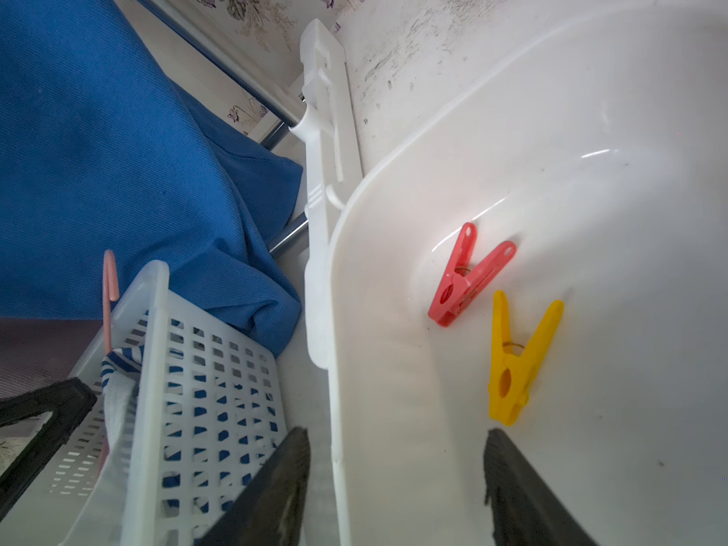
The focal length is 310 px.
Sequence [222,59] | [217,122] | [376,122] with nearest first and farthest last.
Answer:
[222,59] < [376,122] < [217,122]

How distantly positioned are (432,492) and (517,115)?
16.5 cm

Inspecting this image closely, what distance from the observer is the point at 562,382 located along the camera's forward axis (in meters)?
0.126

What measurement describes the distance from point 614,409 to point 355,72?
371 mm

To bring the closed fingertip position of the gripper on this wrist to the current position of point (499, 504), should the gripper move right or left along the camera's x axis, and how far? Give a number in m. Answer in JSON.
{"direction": "right", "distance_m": 0.028}

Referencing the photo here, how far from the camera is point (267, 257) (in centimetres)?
26.1

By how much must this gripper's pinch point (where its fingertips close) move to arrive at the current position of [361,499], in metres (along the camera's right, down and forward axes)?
(-0.011, 0.025, 0.015)

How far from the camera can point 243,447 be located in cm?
18.6

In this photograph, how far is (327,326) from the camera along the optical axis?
14.2 centimetres

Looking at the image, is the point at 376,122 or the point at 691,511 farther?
the point at 376,122

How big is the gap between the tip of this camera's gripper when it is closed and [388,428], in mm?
40

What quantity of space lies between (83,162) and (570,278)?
0.314 m

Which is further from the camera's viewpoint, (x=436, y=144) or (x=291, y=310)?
(x=291, y=310)

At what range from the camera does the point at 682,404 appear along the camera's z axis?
0.325 ft

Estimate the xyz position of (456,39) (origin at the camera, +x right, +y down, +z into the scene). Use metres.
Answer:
(0.079, -0.183, 0.250)

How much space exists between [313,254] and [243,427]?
0.107 m

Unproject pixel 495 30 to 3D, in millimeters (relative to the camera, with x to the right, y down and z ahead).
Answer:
(101, -172, 223)

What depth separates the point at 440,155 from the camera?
151 millimetres

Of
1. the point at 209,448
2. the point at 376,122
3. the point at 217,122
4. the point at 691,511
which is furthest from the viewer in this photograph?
the point at 217,122

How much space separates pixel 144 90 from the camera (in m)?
0.232

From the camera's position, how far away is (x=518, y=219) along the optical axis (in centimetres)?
15.9

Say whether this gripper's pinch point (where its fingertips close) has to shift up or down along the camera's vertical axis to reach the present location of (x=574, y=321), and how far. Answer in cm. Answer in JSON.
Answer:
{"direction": "up", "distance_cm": 3.0}

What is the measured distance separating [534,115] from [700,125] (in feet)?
0.200

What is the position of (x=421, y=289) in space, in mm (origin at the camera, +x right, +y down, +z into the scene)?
(36, 9, 185)

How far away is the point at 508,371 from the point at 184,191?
0.844 feet

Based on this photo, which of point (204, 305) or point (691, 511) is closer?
point (691, 511)

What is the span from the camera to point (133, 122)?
23.7 cm
